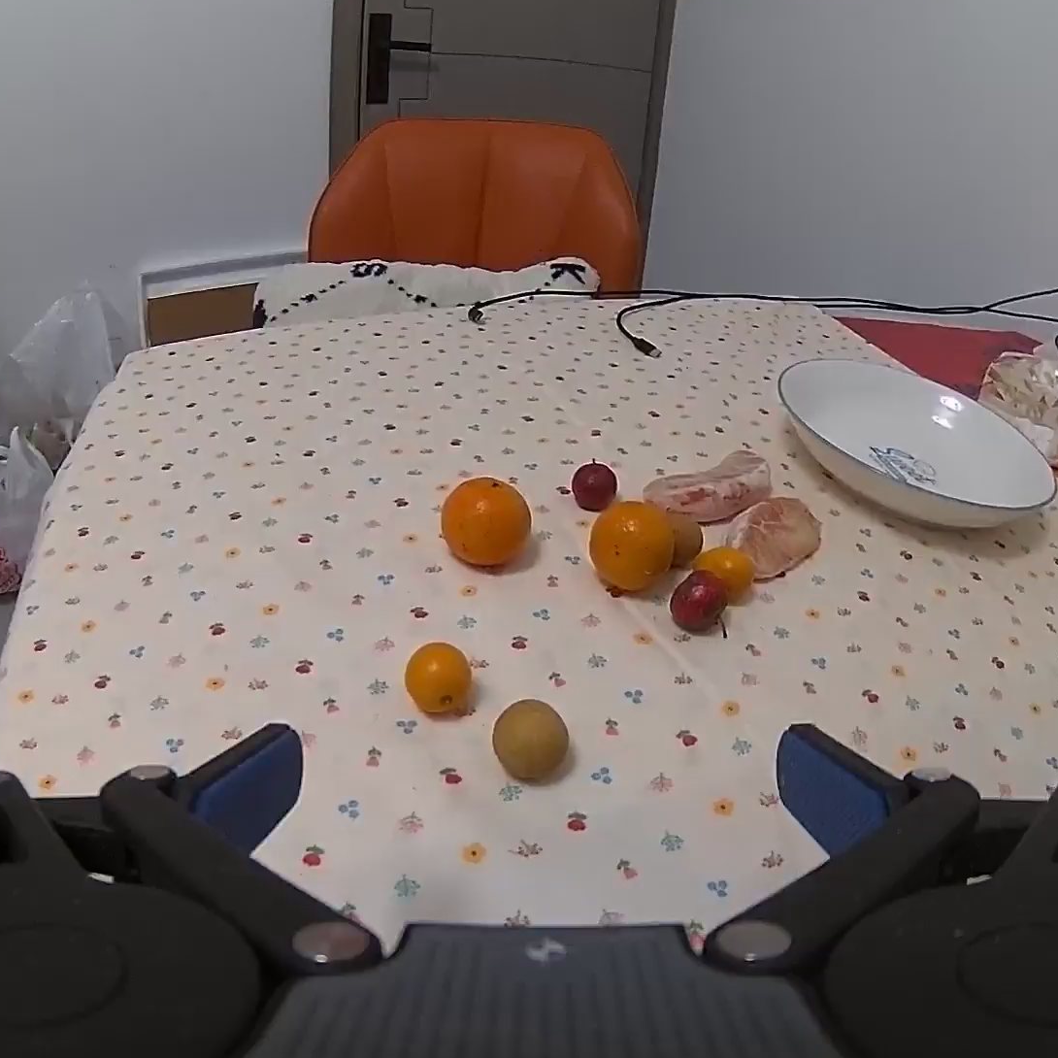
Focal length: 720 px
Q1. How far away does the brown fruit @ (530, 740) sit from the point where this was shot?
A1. It's roughly 0.237 m from the lens.

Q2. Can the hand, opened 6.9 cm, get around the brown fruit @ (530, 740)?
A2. Yes

